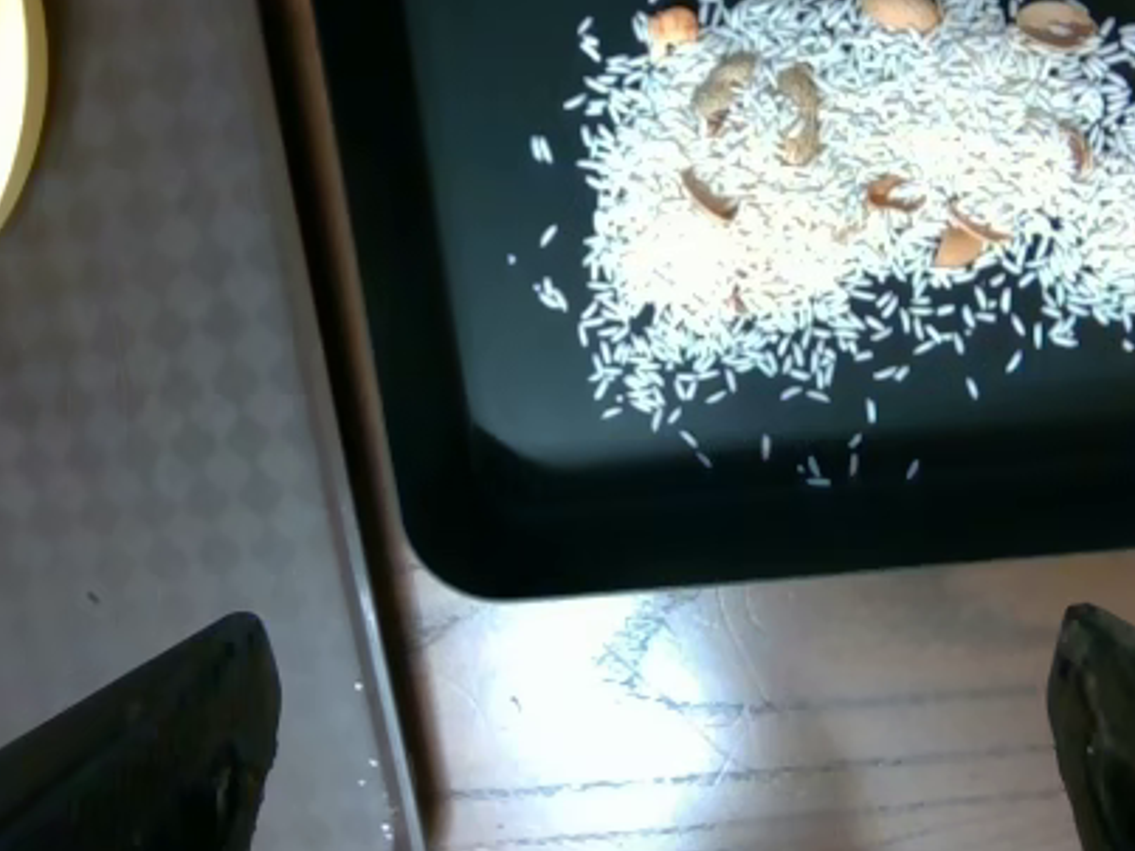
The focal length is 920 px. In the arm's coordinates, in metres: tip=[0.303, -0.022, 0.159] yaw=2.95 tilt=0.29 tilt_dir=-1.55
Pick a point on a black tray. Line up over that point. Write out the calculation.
Black tray: at (361, 221)
Where the gripper would land: (684, 395)
Error right in the picture ≈ -0.082 m
Error up in the picture ≈ 0.048 m
Picture right, in the arm's axes = (cos(yaw), sin(yaw)) = (cos(2.95), sin(2.95)) = (-0.982, 0.190)
Picture up, in the arm's axes = (-sin(yaw), cos(yaw)) = (-0.190, -0.982)
Move = error right · picture right + error up · picture up = -0.082 · (-0.982, 0.190) + 0.048 · (-0.190, -0.982) = (0.071, -0.063) m
Goal = tip + move = (0.303, -0.022) + (0.071, -0.063) = (0.374, -0.085) m
Distance to move = √(0.071² + (-0.063)²) = 0.095 m
Lined up before moving (within 0.02 m)? 0.095 ≥ 0.02, so no
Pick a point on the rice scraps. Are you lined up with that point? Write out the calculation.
Rice scraps: at (936, 190)
Where the gripper would land: (684, 395)
Error right in the picture ≈ 0.067 m
Error up in the picture ≈ 0.059 m
Picture right, in the arm's axes = (cos(yaw), sin(yaw)) = (cos(2.95), sin(2.95)) = (-0.982, 0.190)
Picture up, in the arm's axes = (-sin(yaw), cos(yaw)) = (-0.190, -0.982)
Move = error right · picture right + error up · picture up = 0.067 · (-0.982, 0.190) + 0.059 · (-0.190, -0.982) = (-0.077, -0.045) m
Goal = tip + move = (0.303, -0.022) + (-0.077, -0.045) = (0.226, -0.067) m
Distance to move = √((-0.077)² + (-0.045)²) = 0.089 m
Lined up (within 0.02 m)? 0.089 ≥ 0.02, so no
